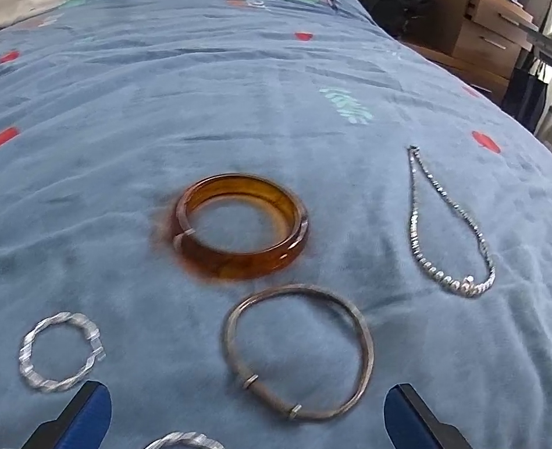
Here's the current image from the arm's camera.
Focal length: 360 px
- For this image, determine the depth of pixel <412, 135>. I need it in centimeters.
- around 35 centimeters
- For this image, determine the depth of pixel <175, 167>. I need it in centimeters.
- around 23 centimeters
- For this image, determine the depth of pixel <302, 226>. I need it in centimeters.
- around 20 centimeters
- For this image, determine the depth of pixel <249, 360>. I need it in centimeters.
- around 15 centimeters
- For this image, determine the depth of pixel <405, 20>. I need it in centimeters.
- around 134 centimeters
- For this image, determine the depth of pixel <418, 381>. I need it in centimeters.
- around 15 centimeters
